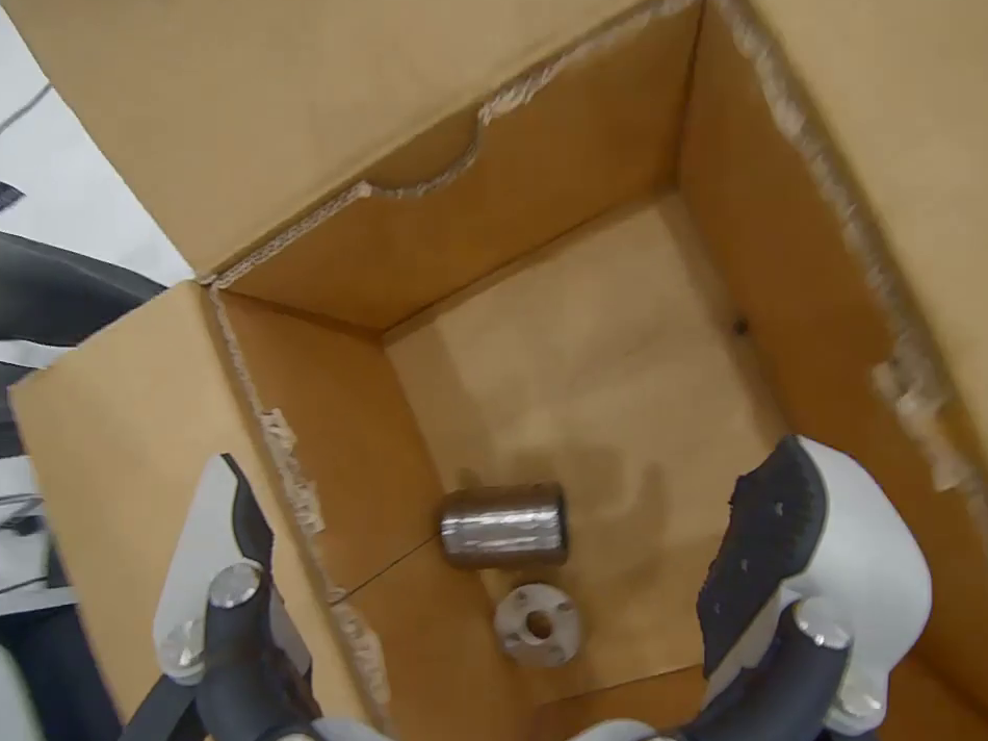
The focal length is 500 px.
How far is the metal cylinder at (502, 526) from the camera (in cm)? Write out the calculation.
True size ≈ 7.7 cm
Edges: (440, 531), (565, 523)
Apparent size = √((565 − 440)² + (531 − 523)²) = 125 px
Depth = focal length × true size ÷ apparent size = 500 × 7.7 ÷ 125 = 30.8 cm
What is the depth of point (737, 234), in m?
0.24
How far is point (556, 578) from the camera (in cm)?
33.6
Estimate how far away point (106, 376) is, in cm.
21.5
